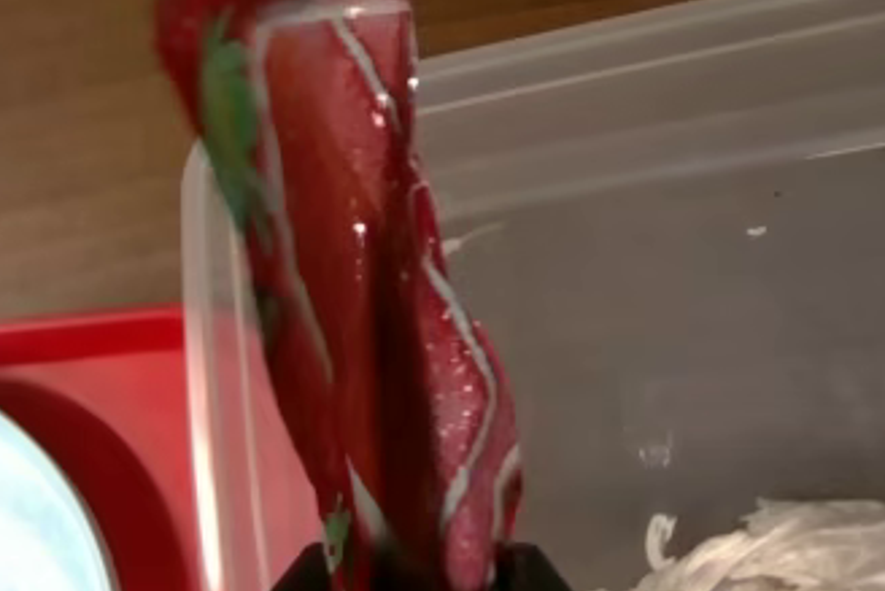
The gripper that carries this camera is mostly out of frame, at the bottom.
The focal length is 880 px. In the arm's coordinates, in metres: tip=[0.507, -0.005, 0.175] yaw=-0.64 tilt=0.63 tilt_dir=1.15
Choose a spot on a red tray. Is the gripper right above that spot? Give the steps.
Red tray: pixel (79, 373)
Going straight down, the gripper lands at: (418, 584)
Error right in the picture ≈ -0.148 m
Error up in the picture ≈ 0.033 m
Picture right, in the arm's axes = (cos(yaw), sin(yaw)) = (cos(-0.64), sin(-0.64)) = (0.802, -0.597)
Picture up, in the arm's axes = (-sin(yaw), cos(yaw)) = (0.597, 0.802)
Move = error right × picture right + error up × picture up = -0.148 × (0.802, -0.597) + 0.033 × (0.597, 0.802) = (-0.099, 0.115) m
Goal = tip + move = (0.507, -0.005) + (-0.099, 0.115) = (0.408, 0.110) m
Distance to move = √((-0.099)² + 0.115²) = 0.152 m
Lined up (within 0.02 m)? 0.152 ≥ 0.02, so no
